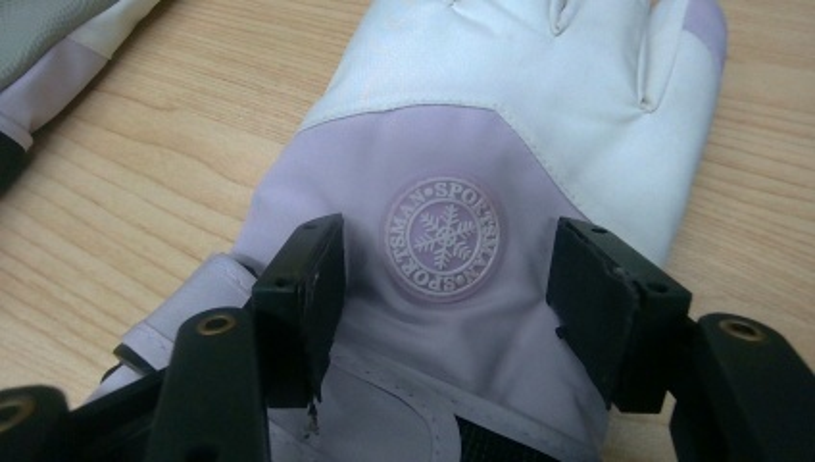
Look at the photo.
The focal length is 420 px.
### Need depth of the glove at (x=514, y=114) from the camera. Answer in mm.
94 millimeters

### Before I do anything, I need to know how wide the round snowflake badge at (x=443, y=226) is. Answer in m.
0.025 meters

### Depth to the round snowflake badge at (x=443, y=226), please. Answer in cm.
9.1 centimeters

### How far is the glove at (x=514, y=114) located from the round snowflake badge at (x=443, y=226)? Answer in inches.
1.2 inches

